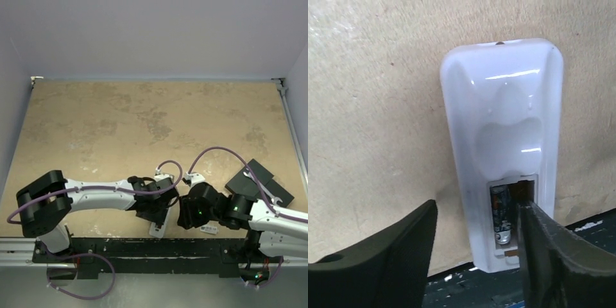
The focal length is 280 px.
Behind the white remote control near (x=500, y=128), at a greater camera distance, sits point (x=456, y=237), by 6.2cm.
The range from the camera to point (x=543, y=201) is 13.9cm.
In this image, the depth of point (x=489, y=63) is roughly 10.0cm.
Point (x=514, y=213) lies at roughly 13.9cm from the camera.
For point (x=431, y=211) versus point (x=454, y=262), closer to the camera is point (x=431, y=211).
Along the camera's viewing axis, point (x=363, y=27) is 10.9cm out.
